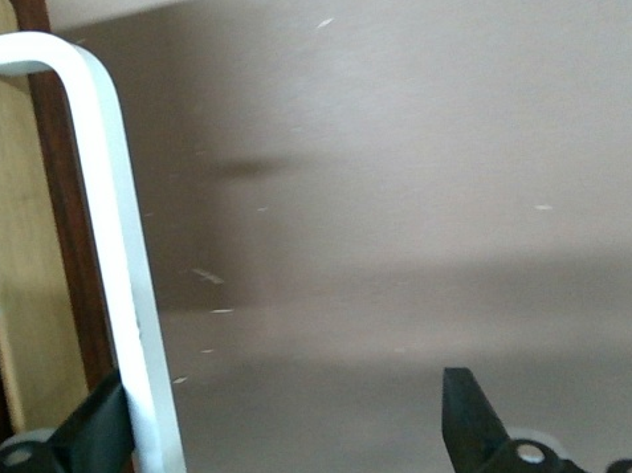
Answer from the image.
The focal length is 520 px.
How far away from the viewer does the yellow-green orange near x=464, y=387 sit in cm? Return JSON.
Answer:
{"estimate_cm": null}
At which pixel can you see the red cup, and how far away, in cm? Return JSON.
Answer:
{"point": null, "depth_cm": null}
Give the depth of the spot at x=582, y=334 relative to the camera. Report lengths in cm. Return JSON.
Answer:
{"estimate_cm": 26.1}
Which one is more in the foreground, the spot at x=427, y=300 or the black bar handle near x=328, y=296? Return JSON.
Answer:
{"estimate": null}
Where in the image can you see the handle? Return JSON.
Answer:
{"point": [123, 245]}
